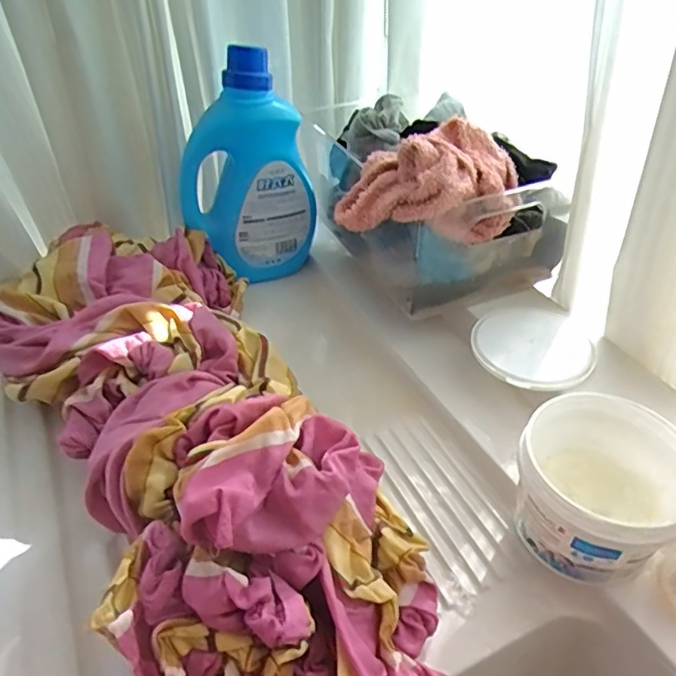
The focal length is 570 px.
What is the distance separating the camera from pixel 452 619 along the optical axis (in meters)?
0.448

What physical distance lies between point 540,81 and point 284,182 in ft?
1.556

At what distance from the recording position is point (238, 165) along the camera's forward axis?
71.7cm

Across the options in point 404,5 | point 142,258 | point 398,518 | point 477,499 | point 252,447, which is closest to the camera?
point 252,447

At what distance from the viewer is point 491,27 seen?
0.830 metres

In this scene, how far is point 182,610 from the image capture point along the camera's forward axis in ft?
1.208

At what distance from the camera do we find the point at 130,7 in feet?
2.201

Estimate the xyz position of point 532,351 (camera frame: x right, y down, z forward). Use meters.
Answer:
(0.200, 0.014, 0.592)

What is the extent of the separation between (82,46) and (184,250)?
0.236 meters

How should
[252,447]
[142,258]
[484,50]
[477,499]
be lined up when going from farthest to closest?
1. [484,50]
2. [142,258]
3. [477,499]
4. [252,447]

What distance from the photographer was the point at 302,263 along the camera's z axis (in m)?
0.817

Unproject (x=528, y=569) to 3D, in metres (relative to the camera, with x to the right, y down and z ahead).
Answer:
(0.159, 0.194, 0.480)

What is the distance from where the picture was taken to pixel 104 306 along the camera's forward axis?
579mm

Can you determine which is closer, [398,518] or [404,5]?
[398,518]

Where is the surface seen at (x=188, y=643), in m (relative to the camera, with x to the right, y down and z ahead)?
(-0.095, 0.195, 0.367)

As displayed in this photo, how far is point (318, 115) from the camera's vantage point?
2.819 feet

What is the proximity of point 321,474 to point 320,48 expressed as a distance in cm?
65.7

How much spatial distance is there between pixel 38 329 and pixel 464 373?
0.450 metres

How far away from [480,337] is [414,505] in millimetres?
191

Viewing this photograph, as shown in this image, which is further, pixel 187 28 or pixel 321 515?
pixel 187 28

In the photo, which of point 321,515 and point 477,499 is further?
point 477,499

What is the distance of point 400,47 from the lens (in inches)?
31.08

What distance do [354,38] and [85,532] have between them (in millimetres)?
715
